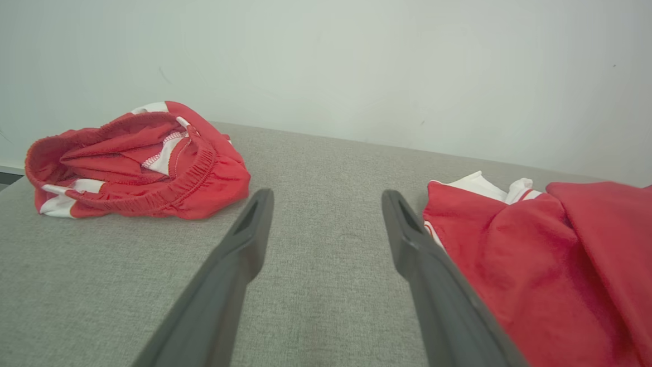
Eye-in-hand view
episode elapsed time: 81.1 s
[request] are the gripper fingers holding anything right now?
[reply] No, there's nothing between the fingers.
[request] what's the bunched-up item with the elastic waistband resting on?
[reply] It's resting on a grey fabric-like surface.
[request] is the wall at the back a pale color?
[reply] Yes, the back wall is pale.
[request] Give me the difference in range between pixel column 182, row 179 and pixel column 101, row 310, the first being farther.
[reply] By about 4.9 centimeters.
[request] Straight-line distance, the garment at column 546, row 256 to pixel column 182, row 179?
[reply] About 31.7 centimeters apart.
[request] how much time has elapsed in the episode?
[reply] 81.1 s
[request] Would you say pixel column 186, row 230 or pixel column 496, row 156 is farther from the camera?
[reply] It would be pixel column 496, row 156.
